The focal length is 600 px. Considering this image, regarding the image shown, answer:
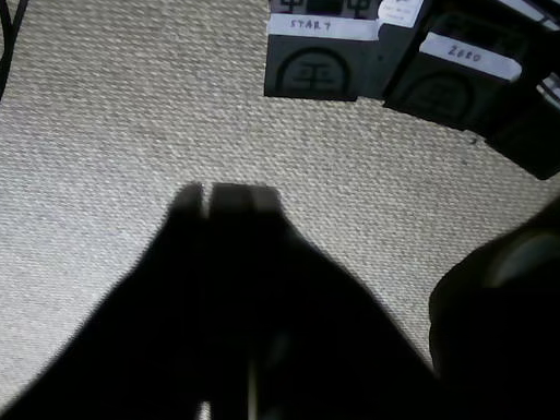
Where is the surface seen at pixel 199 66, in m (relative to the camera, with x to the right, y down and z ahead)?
(-0.081, -0.142, 0.605)

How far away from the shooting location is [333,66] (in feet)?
1.874

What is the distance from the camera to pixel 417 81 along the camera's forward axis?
59.7cm

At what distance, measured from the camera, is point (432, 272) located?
32.15 inches

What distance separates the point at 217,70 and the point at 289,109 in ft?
0.284

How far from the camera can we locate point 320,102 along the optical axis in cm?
64.1

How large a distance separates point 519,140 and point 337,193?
0.201 metres

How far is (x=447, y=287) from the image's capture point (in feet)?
2.697

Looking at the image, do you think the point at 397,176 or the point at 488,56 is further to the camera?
the point at 397,176

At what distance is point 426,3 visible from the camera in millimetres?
562

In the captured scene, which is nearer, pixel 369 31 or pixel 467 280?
pixel 369 31

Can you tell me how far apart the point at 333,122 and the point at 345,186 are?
0.087 m

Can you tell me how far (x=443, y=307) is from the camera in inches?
31.86

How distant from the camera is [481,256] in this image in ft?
2.624

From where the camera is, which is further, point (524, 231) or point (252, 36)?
point (524, 231)

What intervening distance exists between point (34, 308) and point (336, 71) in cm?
54.4

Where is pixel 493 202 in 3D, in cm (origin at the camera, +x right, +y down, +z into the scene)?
(25.8, -0.7, 74.8)

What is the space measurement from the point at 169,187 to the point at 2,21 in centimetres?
24.2

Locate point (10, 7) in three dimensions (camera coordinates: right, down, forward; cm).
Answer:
(-25.1, -18.8, 55.9)

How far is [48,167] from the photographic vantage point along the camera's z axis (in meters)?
0.673

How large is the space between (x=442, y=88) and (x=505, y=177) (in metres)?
0.181
